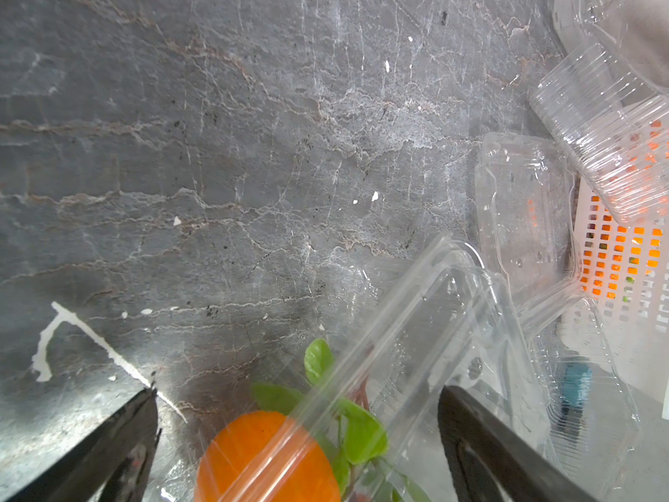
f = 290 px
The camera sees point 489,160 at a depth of 26.0 centimeters.
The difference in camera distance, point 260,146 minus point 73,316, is 3.6 centimeters.
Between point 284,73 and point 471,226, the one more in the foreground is point 284,73.
